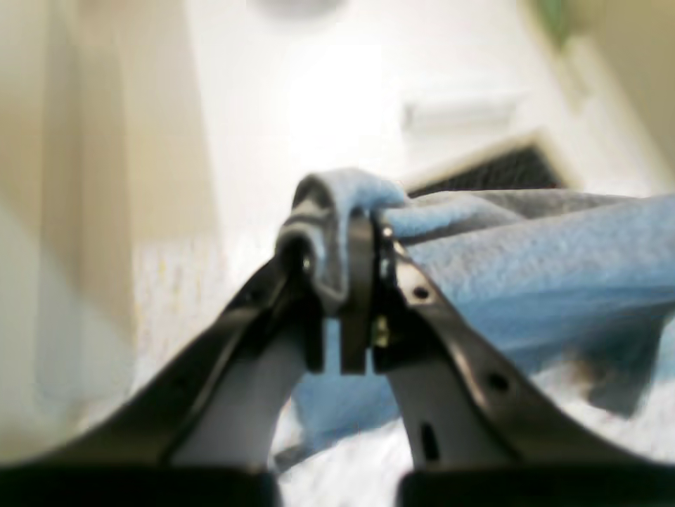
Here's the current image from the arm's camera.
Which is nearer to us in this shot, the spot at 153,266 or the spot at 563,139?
spot at 153,266
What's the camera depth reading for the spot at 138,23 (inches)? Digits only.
24.8
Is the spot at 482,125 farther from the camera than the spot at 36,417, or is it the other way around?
spot at 482,125
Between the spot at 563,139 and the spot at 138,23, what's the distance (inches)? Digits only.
28.0
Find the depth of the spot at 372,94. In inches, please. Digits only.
23.7
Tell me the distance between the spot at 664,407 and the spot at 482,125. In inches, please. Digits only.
19.1
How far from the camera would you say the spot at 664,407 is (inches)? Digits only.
20.7
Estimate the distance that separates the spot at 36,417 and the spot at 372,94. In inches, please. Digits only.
23.4
